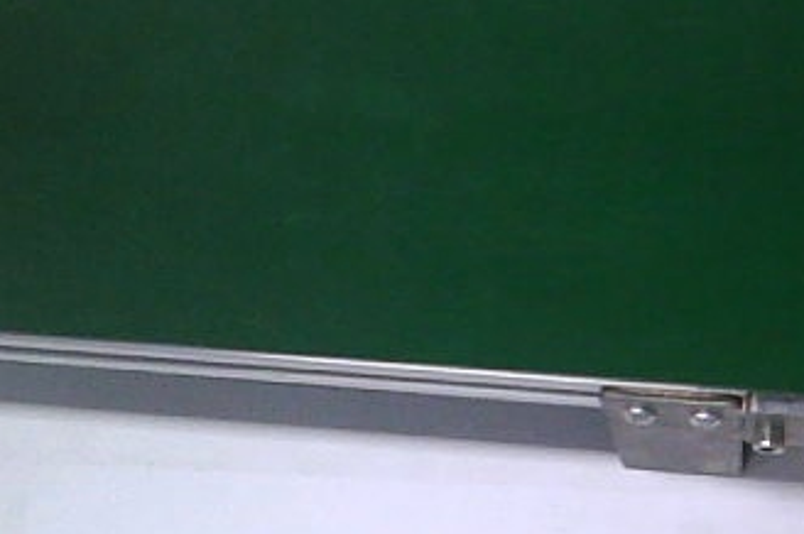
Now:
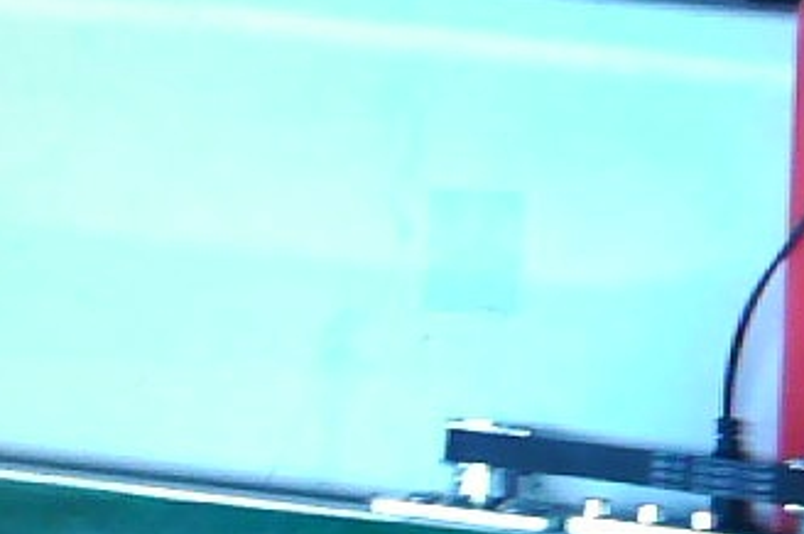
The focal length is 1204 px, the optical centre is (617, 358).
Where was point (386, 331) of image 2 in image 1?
out of view
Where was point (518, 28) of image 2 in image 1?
out of view
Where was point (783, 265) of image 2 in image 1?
out of view
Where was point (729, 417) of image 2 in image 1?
out of view
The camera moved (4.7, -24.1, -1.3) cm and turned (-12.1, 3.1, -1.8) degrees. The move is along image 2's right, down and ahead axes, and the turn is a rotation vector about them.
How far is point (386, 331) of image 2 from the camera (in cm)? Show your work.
Match in image 1: out of view, so can't triangulate
Depth by eye: about 37.5 cm
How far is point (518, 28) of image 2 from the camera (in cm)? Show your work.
Match in image 1: out of view, so can't triangulate
Depth by eye: about 38.7 cm
